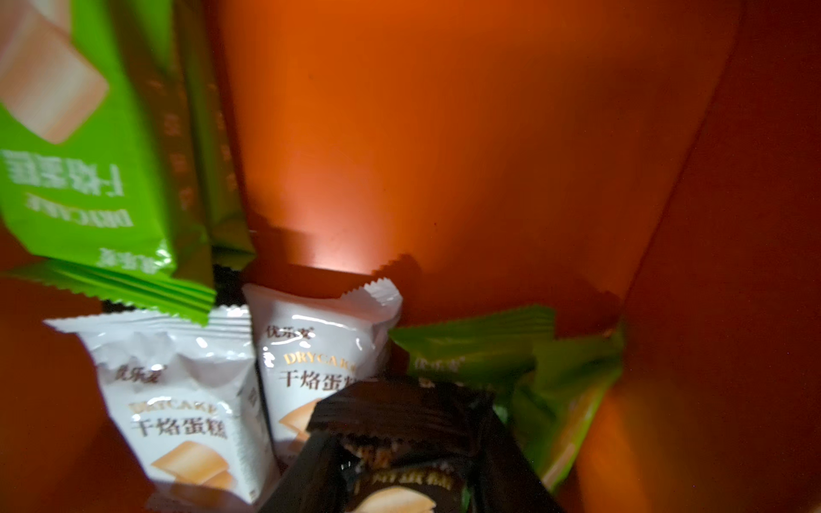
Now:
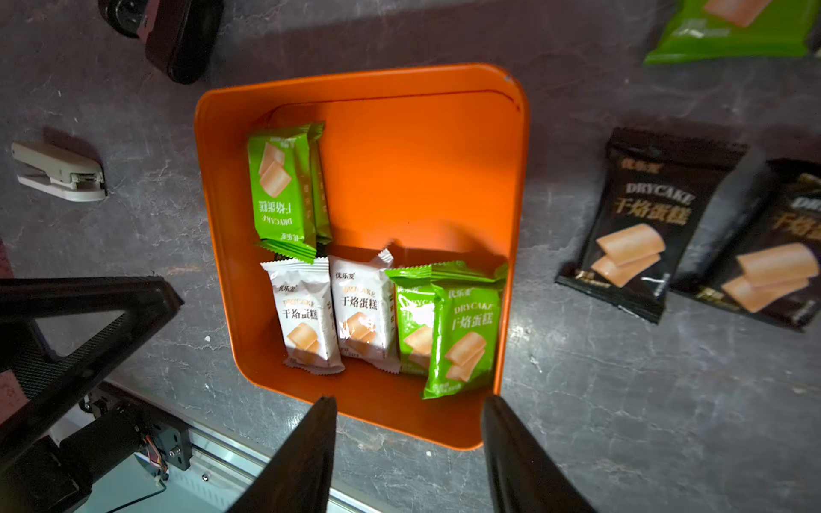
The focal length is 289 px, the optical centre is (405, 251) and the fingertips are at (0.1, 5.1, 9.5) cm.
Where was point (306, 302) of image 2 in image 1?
[194, 406]
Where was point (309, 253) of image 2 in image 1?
[195, 297]
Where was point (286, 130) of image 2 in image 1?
out of view
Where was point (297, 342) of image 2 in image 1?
[178, 472]
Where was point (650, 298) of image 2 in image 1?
out of view
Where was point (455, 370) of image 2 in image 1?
out of view
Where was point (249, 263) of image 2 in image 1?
[11, 314]
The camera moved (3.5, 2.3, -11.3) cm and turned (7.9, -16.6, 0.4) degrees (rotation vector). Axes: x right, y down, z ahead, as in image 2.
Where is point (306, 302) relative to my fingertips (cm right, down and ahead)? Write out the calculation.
Same point in image 1: (194, 406)
Lens distortion: small
Corrected for the turn = (194, 406) rotated by (-7.9, 16.6, -0.4) degrees = (293, 434)
Parallax in y = 434 - 302 = 132 px
Pixels from centre = 434 - 251 = 183 px
Depth = (focal length · move down - pixels from centre · move ahead) / parallax = (289 · 2.3 - 183 · (-11.3)) / 132 = (664.7 - (-2067.9)) / 132 = 2732.6 / 132 = 20.7 cm
Right of the camera ≈ -7.1 cm
Down from the camera ≈ 3.4 cm
From the fingertips = (right, down, depth) - fingertips = (-7.1, 3.4, 20.7) - (0.1, 5.1, 9.5) = (-7.2, -1.7, 11.2) cm
Between the fingers? no
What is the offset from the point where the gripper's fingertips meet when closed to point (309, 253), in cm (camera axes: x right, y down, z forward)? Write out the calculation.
Same point in image 1: (195, 297)
Lens distortion: small
Corrected for the turn = (195, 297) rotated by (-7.9, 16.6, -0.4) degrees = (300, 330)
Parallax in y = 330 - 253 = 77 px
Pixels from centre = 330 - 251 = 79 px
Depth = (focal length · move down - pixels from centre · move ahead) / parallax = (289 · 2.3 - 79 · (-11.3)) / 77 = (664.7 - (-892.7)) / 77 = 1557.4 / 77 = 20.2 cm
Right of the camera = (x - centre x) · depth / focal length = (309 - 405) · 20.2 / 289 = -6.7 cm
Down from the camera = (y - centre y) · depth / focal length = (253 - 251) · 20.2 / 289 = 0.1 cm
From the fingertips = (right, down, depth) - fingertips = (-6.7, 0.1, 20.2) - (0.1, 5.1, 9.5) = (-6.8, -5.0, 10.7) cm
Between the fingers? no
